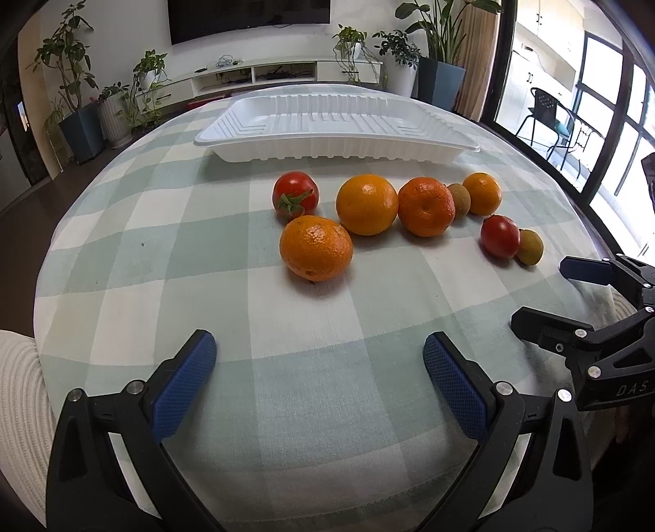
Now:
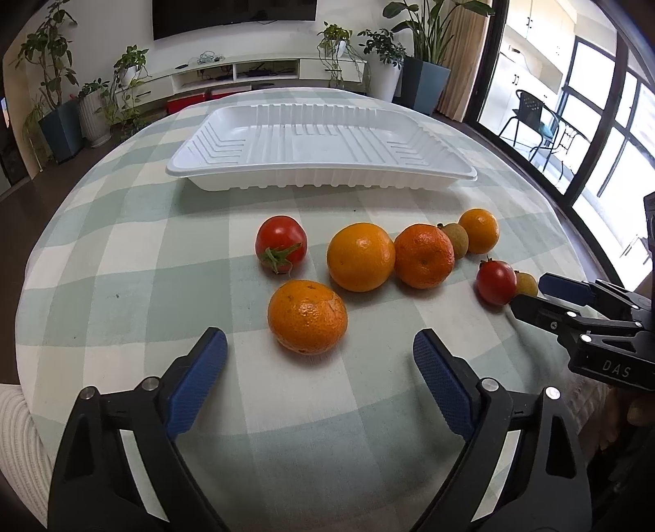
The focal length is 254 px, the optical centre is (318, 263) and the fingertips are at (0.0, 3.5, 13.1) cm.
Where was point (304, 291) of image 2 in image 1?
[313, 219]
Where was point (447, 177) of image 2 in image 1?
[450, 147]
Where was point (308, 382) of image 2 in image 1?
[315, 310]
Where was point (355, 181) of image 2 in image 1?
[364, 151]
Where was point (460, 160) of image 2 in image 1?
[465, 137]
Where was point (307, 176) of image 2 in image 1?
[321, 147]
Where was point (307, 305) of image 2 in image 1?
[314, 226]
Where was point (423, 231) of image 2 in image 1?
[423, 181]
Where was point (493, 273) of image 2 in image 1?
[496, 225]
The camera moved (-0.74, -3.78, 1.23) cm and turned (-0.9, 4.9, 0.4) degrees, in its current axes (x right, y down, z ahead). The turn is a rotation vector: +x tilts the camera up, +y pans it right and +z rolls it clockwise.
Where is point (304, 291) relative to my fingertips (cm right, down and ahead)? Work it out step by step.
In image 1: (313, 219)
Lens distortion: small
With the camera's turn undone = (313, 219) rotated by (0.9, -4.9, -0.4) degrees = (291, 215)
Parallax in y = 215 - 291 = -76 px
Pixels from centre = 215 - 263 = -48 px
Depth = (focal length * move down - pixels from centre * move ahead) / parallax = (254 * (-3.78) - (-48) * 1.23) / (-76) = (-960.12 - (-59.04)) / (-76) = -901.08 / (-76) = 11.9 cm
Right of the camera = (x - centre x) * depth / focal length = (304 - 318) * 11.9 / 254 = -0.7 cm
Down from the camera = (y - centre y) * depth / focal length = (291 - 263) * 11.9 / 254 = 1.3 cm
From the fingertips = (right, down, depth) - fingertips = (-0.7, 1.3, 11.9) - (0.0, 3.5, 13.1) = (-0.7, -2.2, -1.2) cm
Between the fingers? no
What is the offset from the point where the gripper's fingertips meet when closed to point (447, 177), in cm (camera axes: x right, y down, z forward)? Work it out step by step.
In image 1: (450, 147)
Lens distortion: too large to triangulate
Depth by eye ≈ 19.6 cm
Right of the camera ≈ 11.4 cm
Down from the camera ≈ -7.6 cm
From the fingertips = (right, down, depth) - fingertips = (11.4, -7.6, 19.6) - (0.0, 3.5, 13.1) = (11.4, -11.1, 6.5) cm
Between the fingers? no
